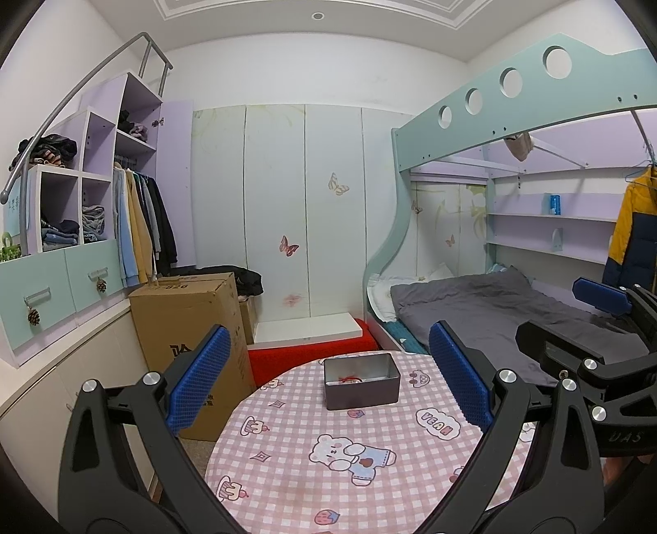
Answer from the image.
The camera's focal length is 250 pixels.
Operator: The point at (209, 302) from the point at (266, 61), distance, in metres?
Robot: 1.67
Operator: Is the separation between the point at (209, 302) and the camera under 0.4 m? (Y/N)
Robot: N.
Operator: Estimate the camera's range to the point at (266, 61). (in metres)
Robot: 1.42
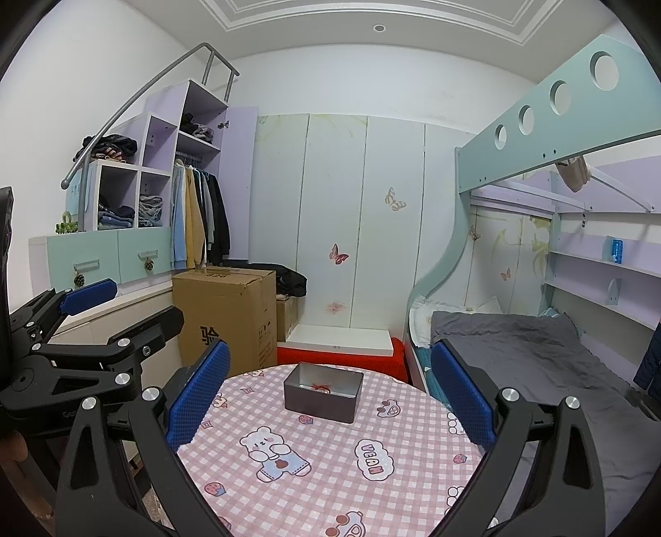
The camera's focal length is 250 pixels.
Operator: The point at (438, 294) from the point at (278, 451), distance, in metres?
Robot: 1.51
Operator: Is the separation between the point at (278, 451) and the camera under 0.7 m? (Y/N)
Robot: Y.
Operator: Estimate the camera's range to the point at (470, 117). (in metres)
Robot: 1.41
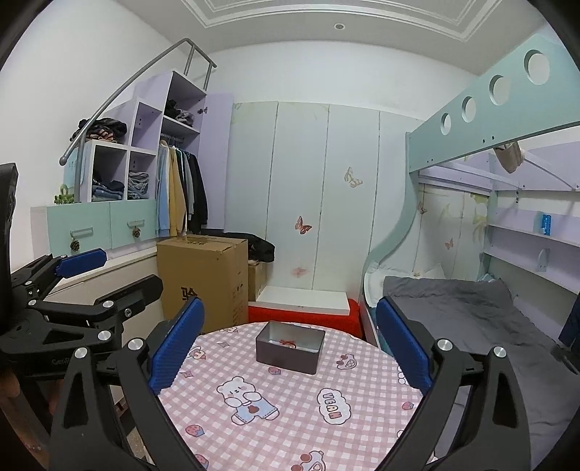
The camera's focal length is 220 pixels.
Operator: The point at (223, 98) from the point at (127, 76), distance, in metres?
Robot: 0.83
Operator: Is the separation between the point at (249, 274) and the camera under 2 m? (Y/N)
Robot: Y.
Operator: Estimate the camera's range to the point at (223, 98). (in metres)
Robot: 1.54
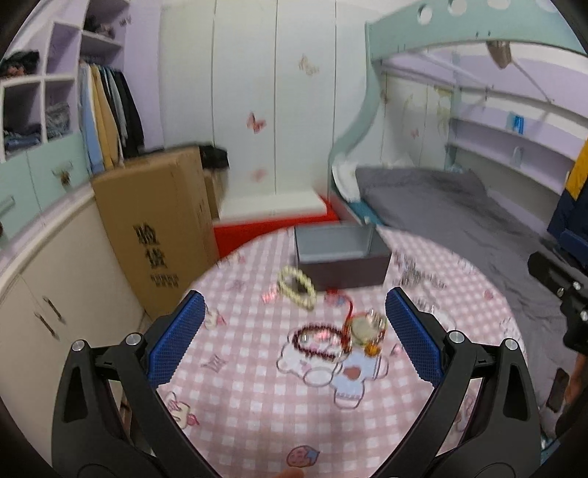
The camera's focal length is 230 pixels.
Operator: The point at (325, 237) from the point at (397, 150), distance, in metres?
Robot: 1.52
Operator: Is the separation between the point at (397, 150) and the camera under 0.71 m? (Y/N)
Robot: N.
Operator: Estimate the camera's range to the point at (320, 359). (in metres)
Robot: 0.24
